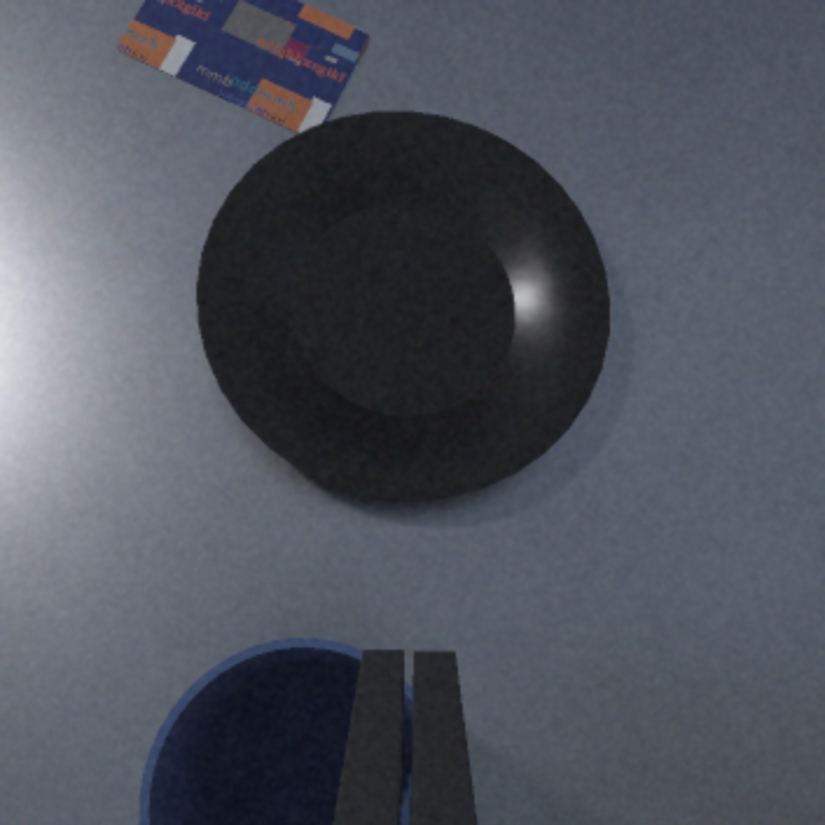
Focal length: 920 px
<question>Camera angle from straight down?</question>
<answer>~16°</answer>
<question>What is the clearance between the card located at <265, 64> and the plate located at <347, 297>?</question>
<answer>~1.6 centimeters</answer>
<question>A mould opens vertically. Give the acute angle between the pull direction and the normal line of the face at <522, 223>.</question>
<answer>~21°</answer>
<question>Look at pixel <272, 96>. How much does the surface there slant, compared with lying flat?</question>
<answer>~0°</answer>
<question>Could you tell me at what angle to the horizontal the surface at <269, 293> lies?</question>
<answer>~27°</answer>
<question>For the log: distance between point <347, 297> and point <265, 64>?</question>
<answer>~10.5 centimeters</answer>
